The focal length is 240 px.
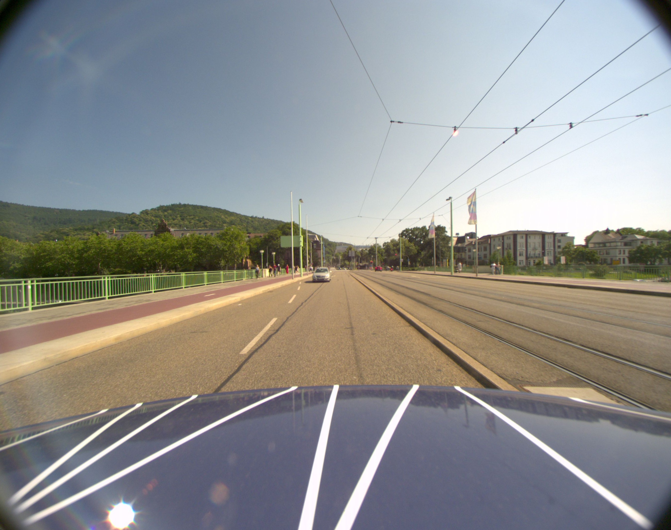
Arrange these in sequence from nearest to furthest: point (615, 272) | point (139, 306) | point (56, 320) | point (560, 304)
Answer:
1. point (56, 320)
2. point (560, 304)
3. point (139, 306)
4. point (615, 272)

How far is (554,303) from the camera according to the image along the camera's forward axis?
8800 mm

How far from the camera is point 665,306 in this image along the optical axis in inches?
348

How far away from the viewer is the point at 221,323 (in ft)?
24.0

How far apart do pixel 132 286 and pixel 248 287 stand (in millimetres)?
6622

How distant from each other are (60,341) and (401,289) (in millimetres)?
14209

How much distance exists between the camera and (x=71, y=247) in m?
68.5

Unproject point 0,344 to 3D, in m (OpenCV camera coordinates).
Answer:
(-6.92, 1.58, 4.84)

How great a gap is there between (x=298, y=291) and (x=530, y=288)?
1559 cm

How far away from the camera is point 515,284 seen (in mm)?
19245

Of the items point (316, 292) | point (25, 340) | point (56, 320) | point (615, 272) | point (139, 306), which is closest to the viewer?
point (25, 340)

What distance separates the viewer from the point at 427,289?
14123 mm

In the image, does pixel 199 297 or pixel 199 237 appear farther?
pixel 199 237

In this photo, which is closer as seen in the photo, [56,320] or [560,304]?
[56,320]

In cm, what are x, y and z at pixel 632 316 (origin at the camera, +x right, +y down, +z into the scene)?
(821, 135, 656)

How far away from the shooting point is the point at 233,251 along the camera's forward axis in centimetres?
7593

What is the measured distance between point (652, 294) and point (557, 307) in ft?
26.6

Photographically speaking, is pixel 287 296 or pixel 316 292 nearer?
pixel 287 296

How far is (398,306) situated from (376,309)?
91cm

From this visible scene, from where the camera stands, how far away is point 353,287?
58.3 feet

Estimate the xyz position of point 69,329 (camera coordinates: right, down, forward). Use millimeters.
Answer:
(-6796, 1569, 5982)

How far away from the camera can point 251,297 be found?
12.5 meters

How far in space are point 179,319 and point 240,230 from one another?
71.7 m
